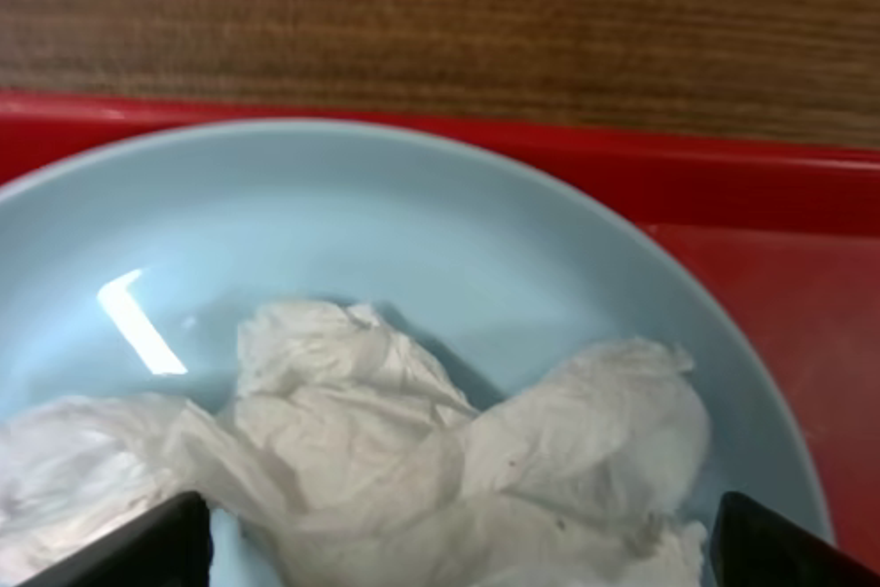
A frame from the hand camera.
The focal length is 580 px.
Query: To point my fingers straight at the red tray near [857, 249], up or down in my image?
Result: up
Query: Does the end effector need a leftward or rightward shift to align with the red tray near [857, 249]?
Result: right
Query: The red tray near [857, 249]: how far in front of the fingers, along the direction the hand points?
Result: 1.9 in
